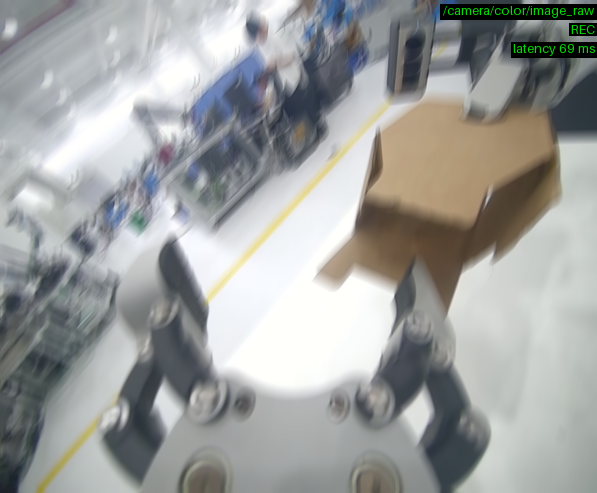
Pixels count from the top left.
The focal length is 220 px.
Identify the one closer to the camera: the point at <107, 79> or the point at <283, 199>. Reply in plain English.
That's the point at <283, 199>.
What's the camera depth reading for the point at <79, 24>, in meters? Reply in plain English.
About 4.21 m.
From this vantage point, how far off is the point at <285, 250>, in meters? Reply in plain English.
I'd estimate 1.83 m.
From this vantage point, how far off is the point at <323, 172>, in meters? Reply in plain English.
Maybe 2.38 m.
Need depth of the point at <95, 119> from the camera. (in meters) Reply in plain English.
About 5.69 m from the camera.
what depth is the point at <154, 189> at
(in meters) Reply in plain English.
Roughly 6.44 m from the viewpoint.
